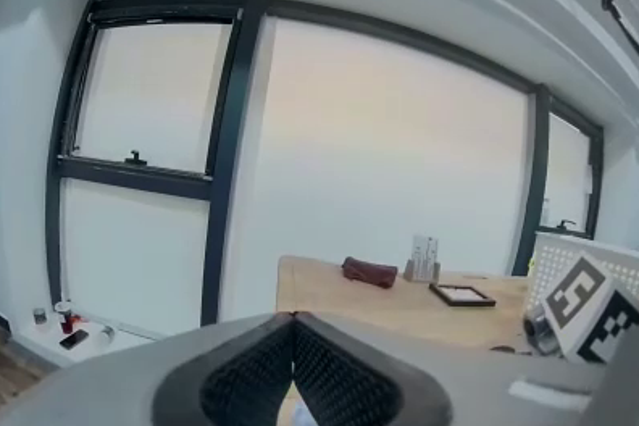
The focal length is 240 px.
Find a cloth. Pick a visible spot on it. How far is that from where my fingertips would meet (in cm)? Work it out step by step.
Where the fingertips would meet: pixel (311, 310), depth ≈ 11.0 cm
Cloth: pixel (354, 268), depth ≈ 64.7 cm
Ahead = object depth - fingertip depth = 64.7 - 11.0 = 53.7 cm
Right of the fingertips ≈ 15.7 cm
Down from the fingertips ≈ 14.0 cm
Distance = √(ahead² + right² + down²) = √(53.7² + 15.7² + 14.0²) = 57.7 cm
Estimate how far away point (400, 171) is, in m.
1.077
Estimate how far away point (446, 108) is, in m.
1.063
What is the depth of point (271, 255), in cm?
107.8
